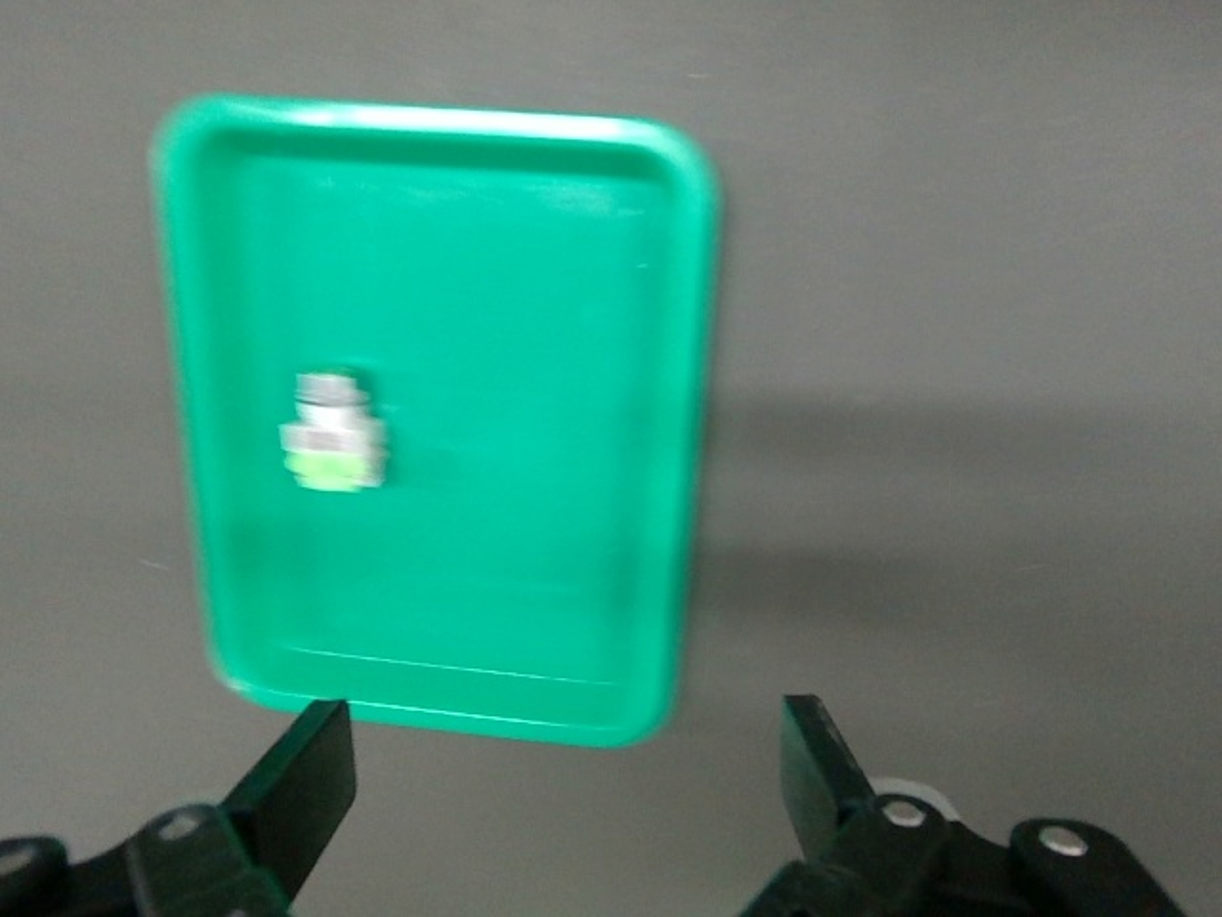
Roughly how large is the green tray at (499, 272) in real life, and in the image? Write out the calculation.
Actual span ≈ 33.0 cm
Edges: (404, 724), (439, 110)
Span in the image = √((439 − 404)² + (724 − 110)²) = 615 px
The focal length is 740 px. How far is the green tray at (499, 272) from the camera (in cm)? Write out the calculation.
Depth = focal length × actual span / span in the image = 740 × 33.0 / 615 = 39.7 cm
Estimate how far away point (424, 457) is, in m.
0.409
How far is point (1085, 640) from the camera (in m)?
0.408
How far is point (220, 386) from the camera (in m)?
0.392
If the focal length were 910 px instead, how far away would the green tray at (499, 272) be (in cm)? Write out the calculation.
Depth = focal length × actual span / span in the image = 910 × 33.0 / 615 = 48.8 cm
